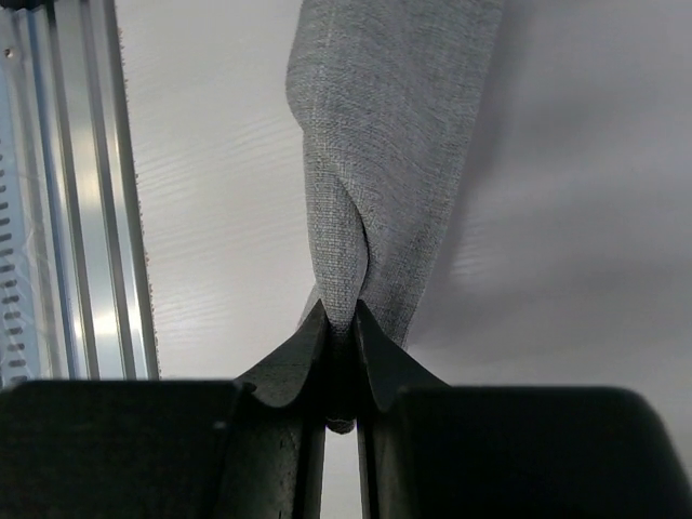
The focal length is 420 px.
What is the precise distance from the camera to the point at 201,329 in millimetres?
239

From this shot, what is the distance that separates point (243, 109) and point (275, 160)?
0.036 m

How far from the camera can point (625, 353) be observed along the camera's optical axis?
0.171 meters

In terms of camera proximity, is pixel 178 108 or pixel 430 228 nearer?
pixel 430 228

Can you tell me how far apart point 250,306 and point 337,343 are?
116 mm

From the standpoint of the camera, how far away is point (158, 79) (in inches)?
9.90

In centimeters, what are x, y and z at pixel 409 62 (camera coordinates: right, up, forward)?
(2.3, 7.3, 15.6)

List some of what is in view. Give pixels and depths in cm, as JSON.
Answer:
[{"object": "napkin", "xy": [378, 162], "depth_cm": 14.5}]

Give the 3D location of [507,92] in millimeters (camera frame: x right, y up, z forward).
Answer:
(71, 74, 186)

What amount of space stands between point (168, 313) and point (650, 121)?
0.255 metres

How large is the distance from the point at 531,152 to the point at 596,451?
6.88 inches

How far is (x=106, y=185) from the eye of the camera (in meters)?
0.264

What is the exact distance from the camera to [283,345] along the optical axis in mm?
101

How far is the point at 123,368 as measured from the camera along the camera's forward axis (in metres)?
0.258

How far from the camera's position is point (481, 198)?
0.620 ft

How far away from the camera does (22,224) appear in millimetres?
285

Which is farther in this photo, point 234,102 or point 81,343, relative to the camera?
point 81,343
